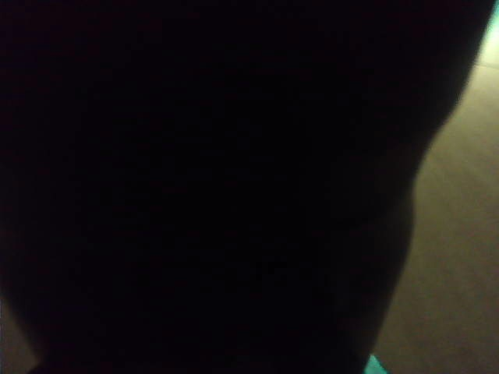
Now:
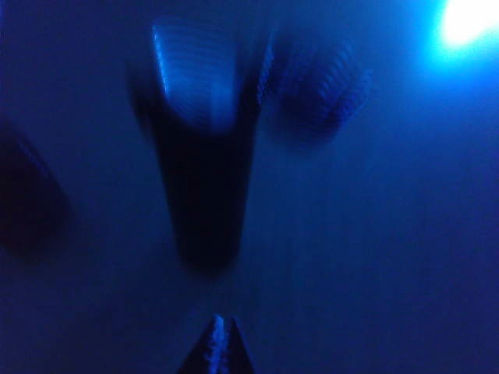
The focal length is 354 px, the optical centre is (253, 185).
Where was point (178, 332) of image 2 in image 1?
out of view
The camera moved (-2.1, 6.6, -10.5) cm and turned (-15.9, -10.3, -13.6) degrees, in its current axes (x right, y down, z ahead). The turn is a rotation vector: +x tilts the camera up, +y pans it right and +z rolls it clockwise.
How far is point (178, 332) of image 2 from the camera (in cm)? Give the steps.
In image 1: out of view, so can't triangulate
Depth ≈ 31.4 cm
